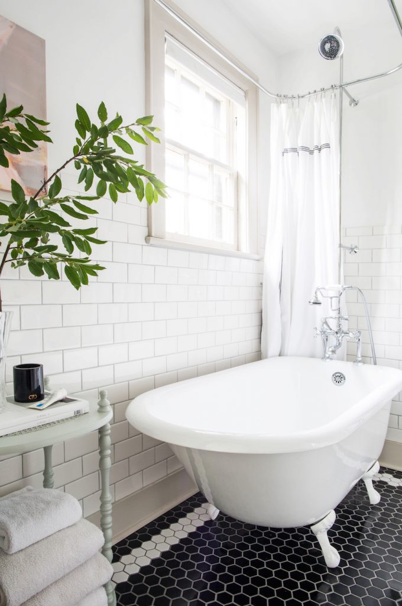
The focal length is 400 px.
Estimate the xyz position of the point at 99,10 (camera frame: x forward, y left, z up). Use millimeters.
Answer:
(1764, 446, 1278)

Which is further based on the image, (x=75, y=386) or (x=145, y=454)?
(x=145, y=454)

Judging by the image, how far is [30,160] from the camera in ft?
4.87

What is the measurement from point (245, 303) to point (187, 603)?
5.92ft

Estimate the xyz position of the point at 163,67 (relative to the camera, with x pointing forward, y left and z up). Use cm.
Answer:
(208, 19, 121)

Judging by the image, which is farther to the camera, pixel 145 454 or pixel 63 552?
pixel 145 454

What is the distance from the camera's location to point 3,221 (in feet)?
4.62

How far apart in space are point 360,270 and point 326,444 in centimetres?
189

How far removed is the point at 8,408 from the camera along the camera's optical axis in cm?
121

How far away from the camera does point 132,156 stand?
1.93 metres

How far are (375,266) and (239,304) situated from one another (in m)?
1.00

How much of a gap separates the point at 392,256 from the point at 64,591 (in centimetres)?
264

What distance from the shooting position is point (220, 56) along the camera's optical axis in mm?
2492

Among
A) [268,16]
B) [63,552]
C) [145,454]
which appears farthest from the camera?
[268,16]

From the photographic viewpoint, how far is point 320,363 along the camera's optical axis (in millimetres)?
2639

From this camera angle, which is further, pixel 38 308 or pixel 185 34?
pixel 185 34

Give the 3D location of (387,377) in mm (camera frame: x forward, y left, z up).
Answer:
(2277, -1053, -422)

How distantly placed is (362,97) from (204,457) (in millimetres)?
2724

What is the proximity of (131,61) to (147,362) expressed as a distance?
57.5 inches

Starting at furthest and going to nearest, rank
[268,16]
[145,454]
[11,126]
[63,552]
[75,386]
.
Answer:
[268,16]
[145,454]
[75,386]
[11,126]
[63,552]

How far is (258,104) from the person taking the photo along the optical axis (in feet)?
9.68

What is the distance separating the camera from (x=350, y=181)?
2943 millimetres

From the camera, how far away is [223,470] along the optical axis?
1.42 metres
